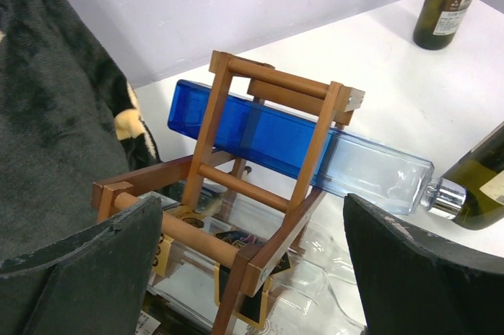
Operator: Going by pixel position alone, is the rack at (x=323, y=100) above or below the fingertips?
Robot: In the photo, the rack at (x=323, y=100) is above the fingertips.
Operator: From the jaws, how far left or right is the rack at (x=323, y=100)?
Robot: Approximately 5.9 cm right.
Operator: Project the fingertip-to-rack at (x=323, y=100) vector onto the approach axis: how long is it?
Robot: 12.4 cm from the fingertips.
